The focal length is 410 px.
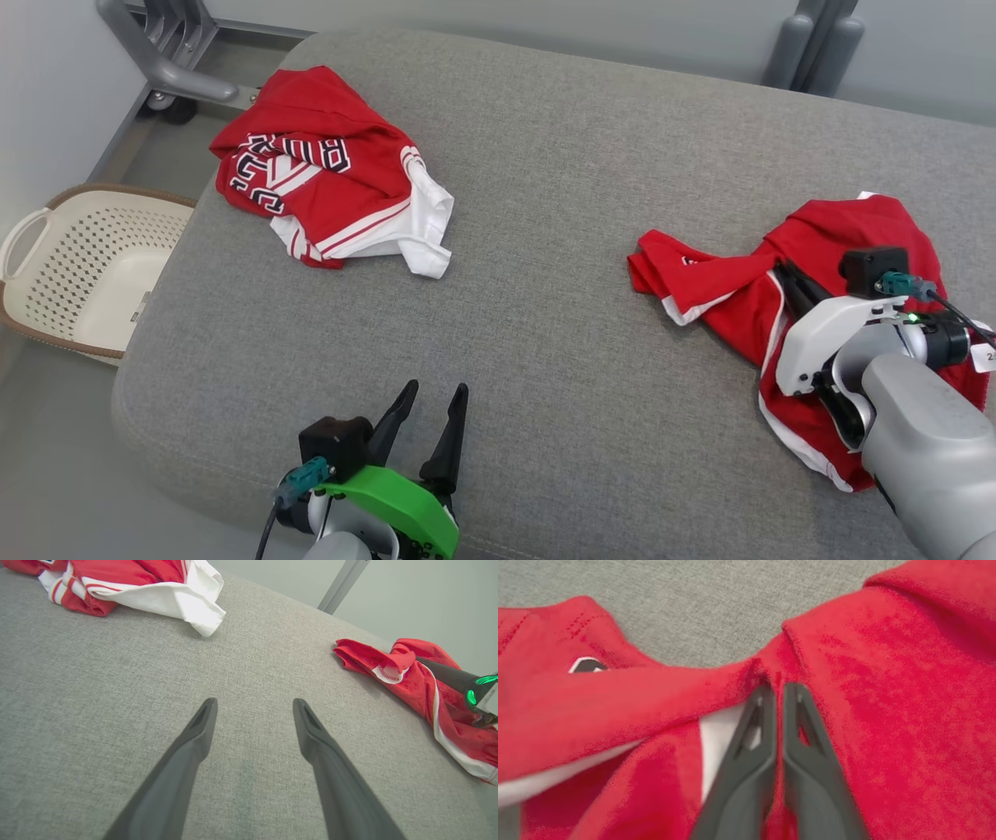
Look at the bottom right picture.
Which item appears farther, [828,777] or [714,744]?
[714,744]

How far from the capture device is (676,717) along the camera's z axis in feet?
0.309

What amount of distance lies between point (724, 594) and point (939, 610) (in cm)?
9.3

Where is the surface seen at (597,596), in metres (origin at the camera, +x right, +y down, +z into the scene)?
(-0.068, -0.047, 0.183)

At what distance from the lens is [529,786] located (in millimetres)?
97

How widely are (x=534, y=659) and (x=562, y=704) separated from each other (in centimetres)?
3.8

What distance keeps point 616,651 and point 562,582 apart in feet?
0.245

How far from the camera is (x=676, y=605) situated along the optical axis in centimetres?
17.4

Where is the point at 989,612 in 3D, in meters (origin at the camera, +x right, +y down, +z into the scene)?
(0.061, -0.022, 0.098)

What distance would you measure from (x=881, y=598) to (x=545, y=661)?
0.350 feet

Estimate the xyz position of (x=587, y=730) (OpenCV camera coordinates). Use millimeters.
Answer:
(-36, 7, 94)

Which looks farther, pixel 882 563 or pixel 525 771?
pixel 882 563

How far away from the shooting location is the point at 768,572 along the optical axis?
179mm

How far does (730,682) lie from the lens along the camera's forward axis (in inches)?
3.86

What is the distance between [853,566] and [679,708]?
0.119 metres

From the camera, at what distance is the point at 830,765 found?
76 millimetres

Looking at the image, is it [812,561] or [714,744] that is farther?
[812,561]

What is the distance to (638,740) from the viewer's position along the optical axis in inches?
3.70

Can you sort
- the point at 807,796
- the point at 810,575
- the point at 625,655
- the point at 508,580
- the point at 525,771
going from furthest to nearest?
the point at 508,580
the point at 810,575
the point at 625,655
the point at 525,771
the point at 807,796

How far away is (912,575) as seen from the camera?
111 millimetres

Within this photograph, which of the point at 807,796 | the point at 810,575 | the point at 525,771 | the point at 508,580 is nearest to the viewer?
the point at 807,796

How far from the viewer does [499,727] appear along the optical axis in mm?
101
